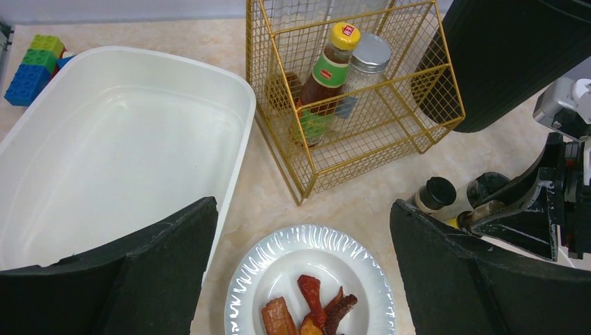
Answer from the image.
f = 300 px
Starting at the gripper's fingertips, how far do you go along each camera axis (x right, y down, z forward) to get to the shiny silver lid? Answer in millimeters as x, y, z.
(89, -161, 221)

